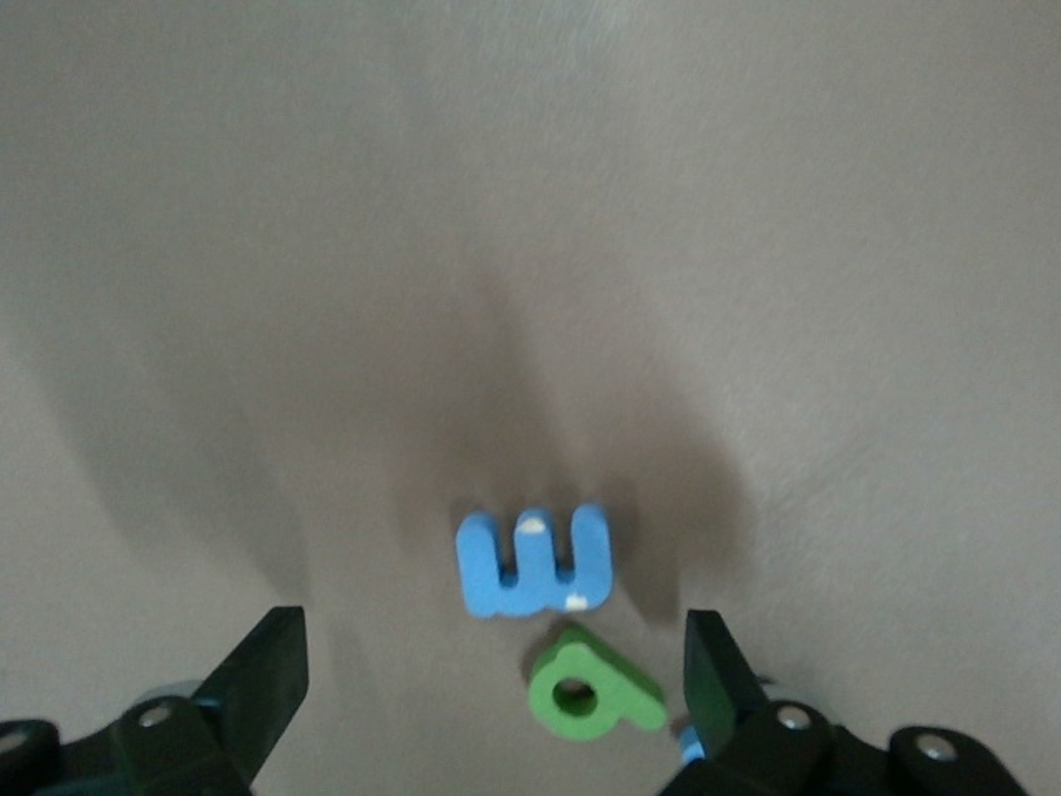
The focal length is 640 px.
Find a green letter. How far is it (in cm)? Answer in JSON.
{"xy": [594, 684], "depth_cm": 15.7}
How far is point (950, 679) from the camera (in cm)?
15.8
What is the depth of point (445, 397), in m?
0.154
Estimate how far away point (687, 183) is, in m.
0.142
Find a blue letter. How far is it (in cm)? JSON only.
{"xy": [532, 563], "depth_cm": 15.3}
